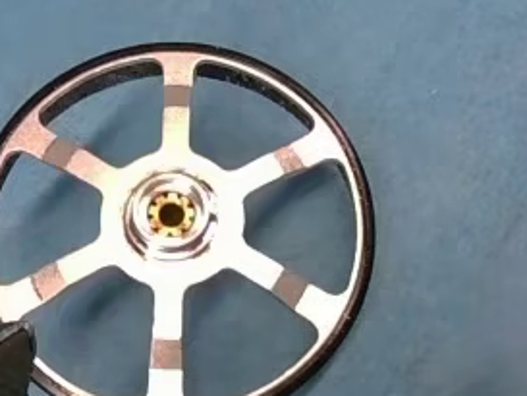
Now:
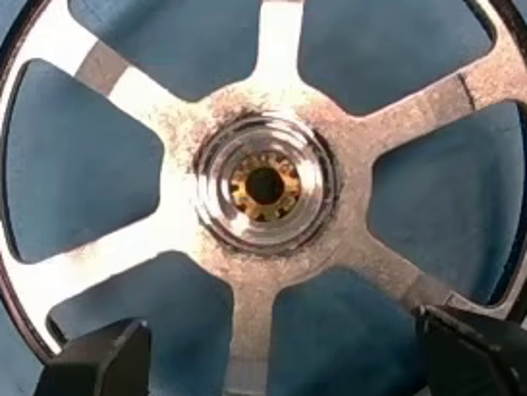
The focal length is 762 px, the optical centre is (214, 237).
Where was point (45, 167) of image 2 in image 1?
[30, 264]
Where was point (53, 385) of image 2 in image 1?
on the gripper
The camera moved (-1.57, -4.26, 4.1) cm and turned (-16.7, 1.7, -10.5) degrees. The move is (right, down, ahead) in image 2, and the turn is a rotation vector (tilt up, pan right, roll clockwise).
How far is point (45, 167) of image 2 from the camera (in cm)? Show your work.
In image 1: (30, 264)
Lens distortion: small
Without the rotation = (30, 264) rotated by (16.7, -1.7, 10.5) degrees = (17, -1)
Shift in y = -1 − 167 = -168 px
Pixels from centre = -1 − 237 = -238 px
Depth = (focal length × move down − pixels from centre × move ahead) ÷ shift = (762 × (-4.26) − (-238) × 4.1) ÷ (-168) = (-3246.12 − (-975.8)) ÷ (-168) = -2270.32 ÷ (-168) = 13.5 cm
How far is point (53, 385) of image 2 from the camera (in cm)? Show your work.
In image 1: it moves with the camera, so can't triangulate
Depth by eye ≈ 8.2 cm
